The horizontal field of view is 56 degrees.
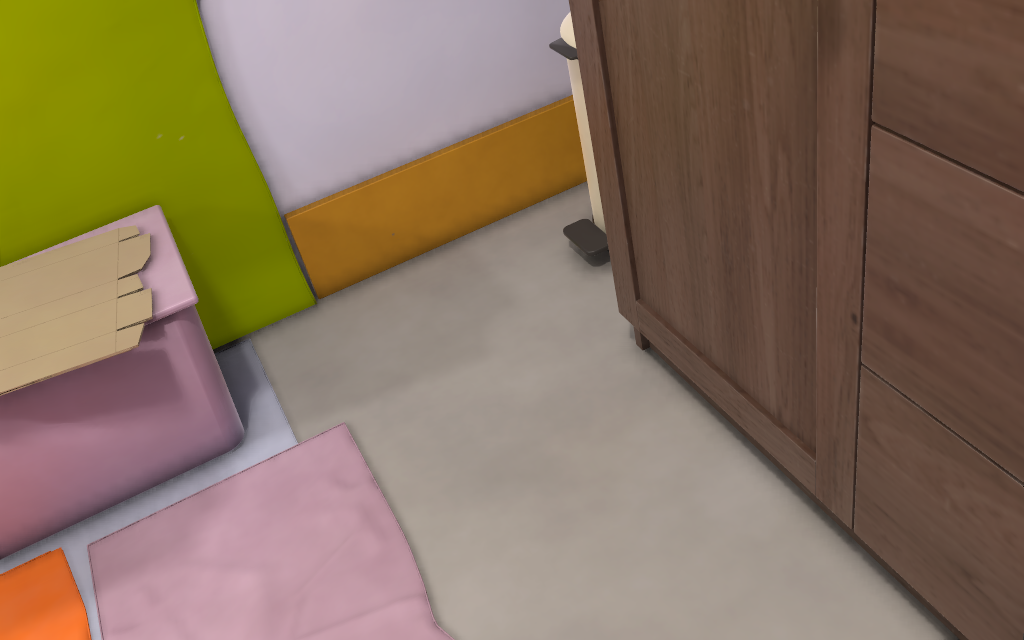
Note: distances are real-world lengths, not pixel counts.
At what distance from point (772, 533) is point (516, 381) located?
431 millimetres

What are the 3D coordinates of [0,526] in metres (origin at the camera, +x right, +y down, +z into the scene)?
(-0.668, 0.270, 1.253)

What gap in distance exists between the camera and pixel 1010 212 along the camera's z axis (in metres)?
0.608

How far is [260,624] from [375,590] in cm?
13.8

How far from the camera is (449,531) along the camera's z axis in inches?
46.36

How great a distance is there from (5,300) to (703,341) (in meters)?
0.900

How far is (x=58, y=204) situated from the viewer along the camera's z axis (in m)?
1.357

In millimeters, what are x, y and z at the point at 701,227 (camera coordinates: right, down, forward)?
(200, -98, 1014)

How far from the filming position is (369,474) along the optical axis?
4.179 feet

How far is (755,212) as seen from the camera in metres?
0.903

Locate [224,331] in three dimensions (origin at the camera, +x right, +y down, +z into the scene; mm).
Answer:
(-467, 19, 1557)

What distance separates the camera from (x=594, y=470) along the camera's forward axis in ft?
3.964

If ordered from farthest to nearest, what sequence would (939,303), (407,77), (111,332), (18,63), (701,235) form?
(407,77)
(18,63)
(111,332)
(701,235)
(939,303)

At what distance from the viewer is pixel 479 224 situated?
1.687 meters

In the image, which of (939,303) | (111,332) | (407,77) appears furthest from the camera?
(407,77)

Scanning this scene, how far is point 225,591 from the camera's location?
1.168m

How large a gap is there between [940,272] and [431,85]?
1.006m

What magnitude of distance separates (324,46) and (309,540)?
28.25 inches

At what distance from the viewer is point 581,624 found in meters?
1.042

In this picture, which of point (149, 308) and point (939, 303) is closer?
point (939, 303)

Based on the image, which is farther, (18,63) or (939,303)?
(18,63)

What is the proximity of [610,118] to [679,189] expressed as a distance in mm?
130

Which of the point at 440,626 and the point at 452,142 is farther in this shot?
the point at 452,142
